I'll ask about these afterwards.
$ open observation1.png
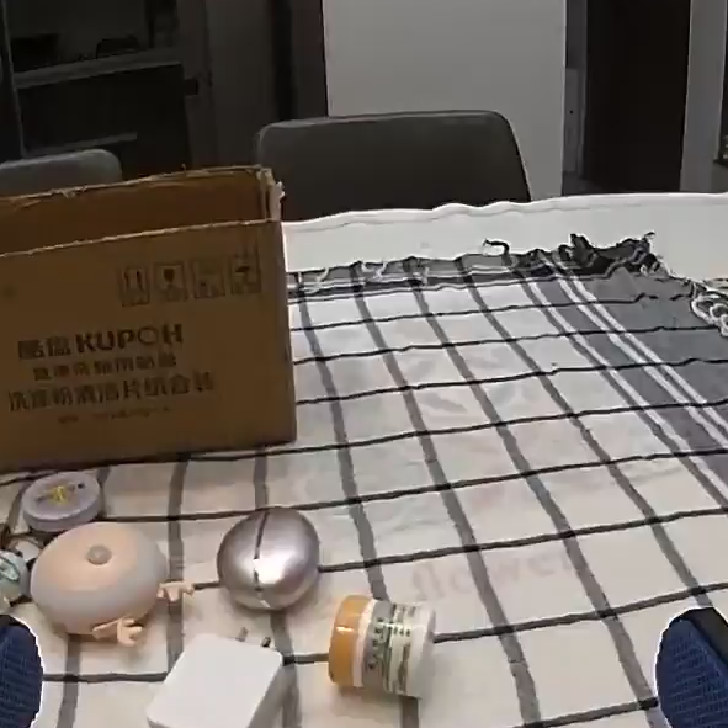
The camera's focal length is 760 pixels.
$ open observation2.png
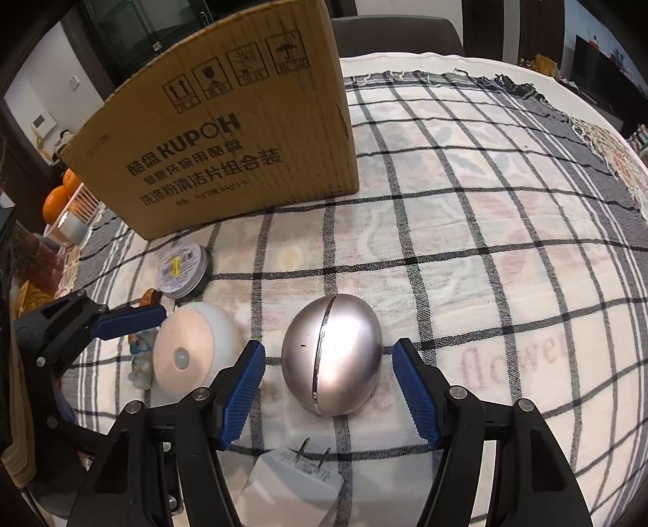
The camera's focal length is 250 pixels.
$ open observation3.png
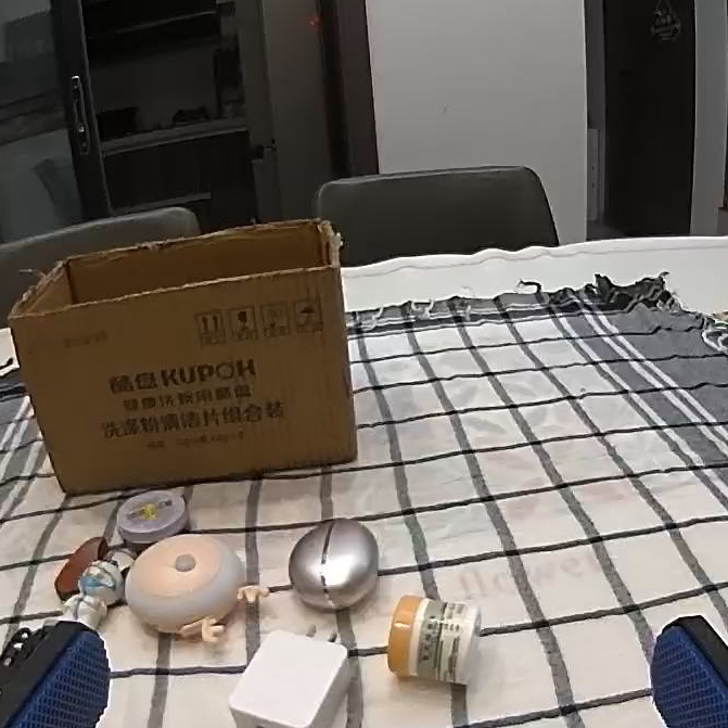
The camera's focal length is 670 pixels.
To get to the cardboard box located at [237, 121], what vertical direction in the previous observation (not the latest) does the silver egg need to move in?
Up
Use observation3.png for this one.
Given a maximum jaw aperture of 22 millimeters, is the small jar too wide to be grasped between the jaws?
Yes
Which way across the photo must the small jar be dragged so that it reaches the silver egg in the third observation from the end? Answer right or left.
Left
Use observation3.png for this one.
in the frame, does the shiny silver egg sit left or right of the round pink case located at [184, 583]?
Right
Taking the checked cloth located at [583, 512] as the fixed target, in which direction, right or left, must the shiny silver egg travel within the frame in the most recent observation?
Right
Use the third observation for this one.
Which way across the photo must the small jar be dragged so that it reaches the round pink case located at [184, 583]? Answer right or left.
Left
